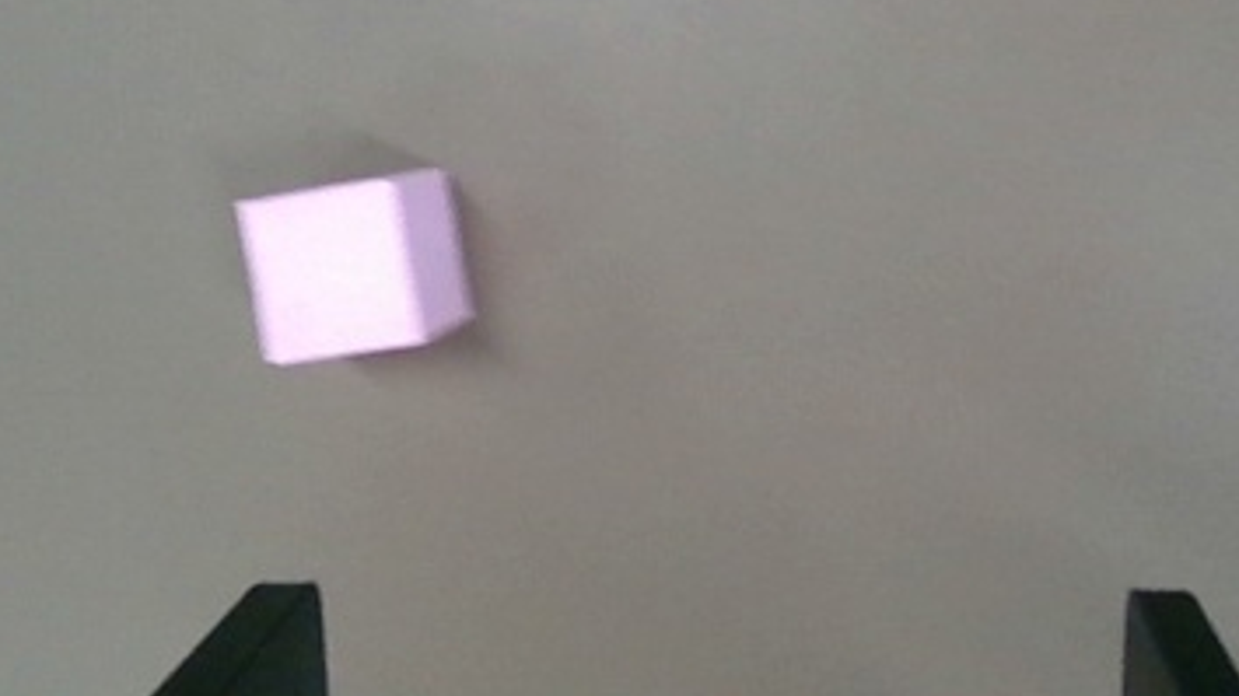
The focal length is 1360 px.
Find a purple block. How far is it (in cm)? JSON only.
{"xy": [358, 260], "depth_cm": 50.0}
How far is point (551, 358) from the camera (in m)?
0.557
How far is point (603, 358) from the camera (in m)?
0.556
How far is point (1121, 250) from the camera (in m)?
0.539
